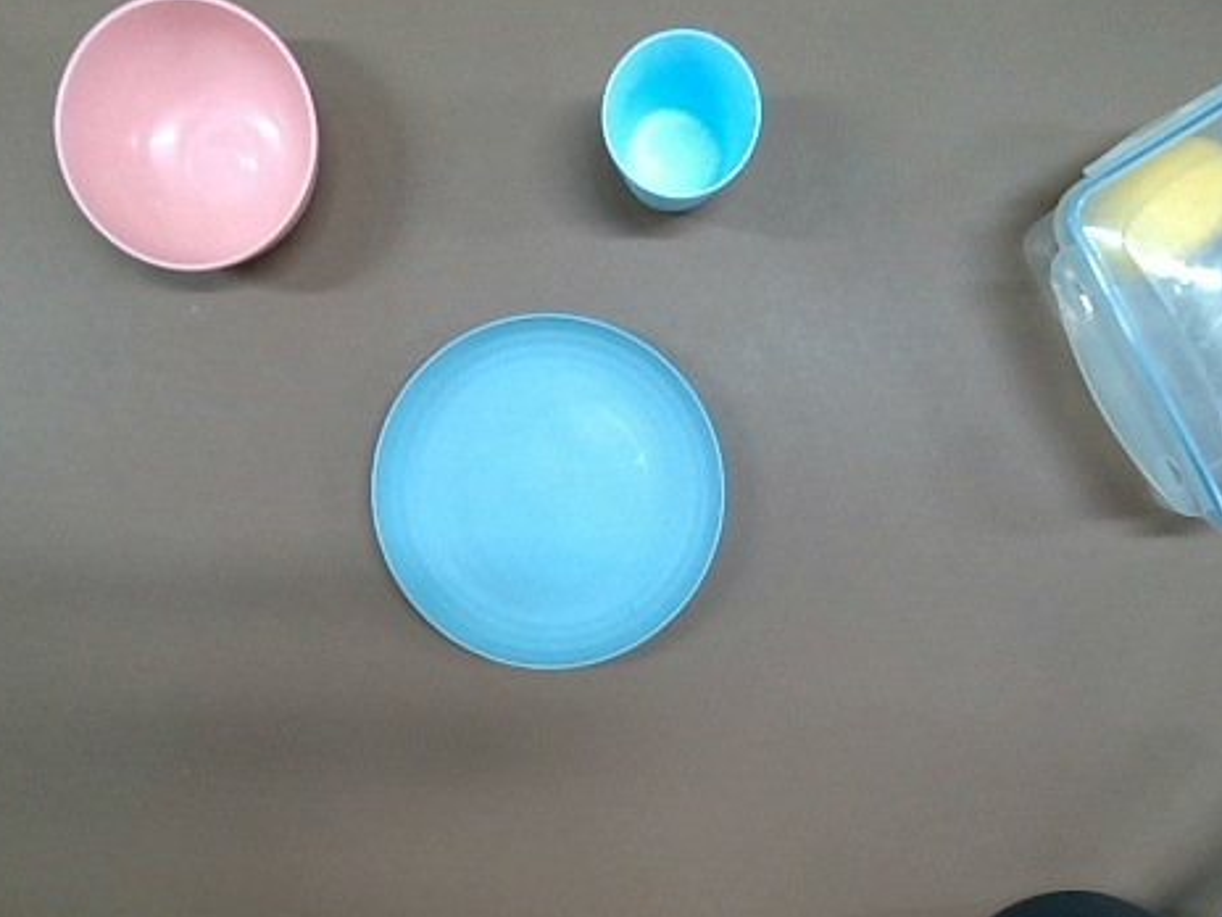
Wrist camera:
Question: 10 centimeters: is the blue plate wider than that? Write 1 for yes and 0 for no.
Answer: 1

